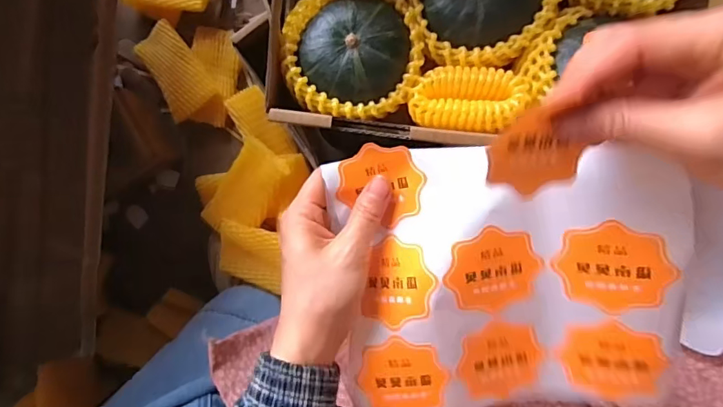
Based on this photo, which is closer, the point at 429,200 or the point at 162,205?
the point at 429,200

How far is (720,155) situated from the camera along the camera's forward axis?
0.734 ft

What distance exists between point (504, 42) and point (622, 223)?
0.151m

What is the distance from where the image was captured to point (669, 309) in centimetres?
31.8

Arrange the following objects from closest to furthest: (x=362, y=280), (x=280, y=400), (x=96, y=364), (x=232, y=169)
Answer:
1. (x=280, y=400)
2. (x=362, y=280)
3. (x=232, y=169)
4. (x=96, y=364)

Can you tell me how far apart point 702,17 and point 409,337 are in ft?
0.745

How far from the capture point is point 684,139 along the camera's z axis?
226 millimetres

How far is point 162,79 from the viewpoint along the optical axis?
1.853ft

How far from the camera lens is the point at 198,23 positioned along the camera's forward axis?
0.581m

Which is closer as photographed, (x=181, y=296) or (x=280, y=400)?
(x=280, y=400)

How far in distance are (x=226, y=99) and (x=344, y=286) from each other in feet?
1.204

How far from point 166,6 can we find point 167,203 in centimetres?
25.3

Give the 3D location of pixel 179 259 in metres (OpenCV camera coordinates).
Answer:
(-0.247, 0.075, 0.622)

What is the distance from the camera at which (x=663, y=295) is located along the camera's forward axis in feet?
1.022

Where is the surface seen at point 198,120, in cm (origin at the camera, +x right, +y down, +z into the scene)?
(-20.9, -10.5, 58.0)

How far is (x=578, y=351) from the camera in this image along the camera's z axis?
0.343 meters

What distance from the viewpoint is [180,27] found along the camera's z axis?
0.575 metres

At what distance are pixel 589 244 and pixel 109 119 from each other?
0.443m

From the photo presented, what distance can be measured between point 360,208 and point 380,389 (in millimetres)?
122

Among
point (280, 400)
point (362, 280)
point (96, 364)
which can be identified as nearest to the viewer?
point (280, 400)

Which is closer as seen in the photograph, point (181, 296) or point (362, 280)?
point (362, 280)

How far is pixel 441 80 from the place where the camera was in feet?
1.205

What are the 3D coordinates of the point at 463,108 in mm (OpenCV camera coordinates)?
(71, -71, 361)
